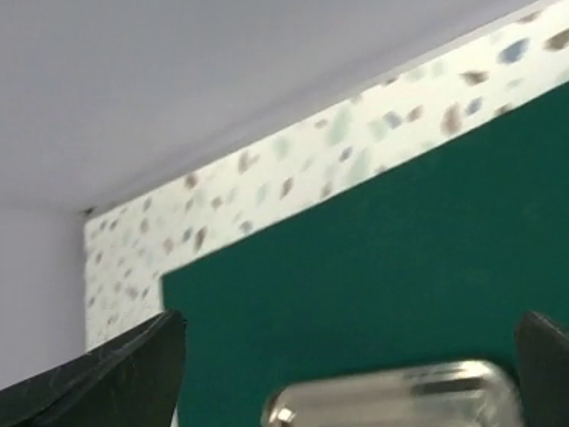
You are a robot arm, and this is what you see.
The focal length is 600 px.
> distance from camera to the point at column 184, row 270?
65.6 centimetres
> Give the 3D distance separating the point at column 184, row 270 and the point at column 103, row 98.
21.1 centimetres
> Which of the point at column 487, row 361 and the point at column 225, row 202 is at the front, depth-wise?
The point at column 487, row 361
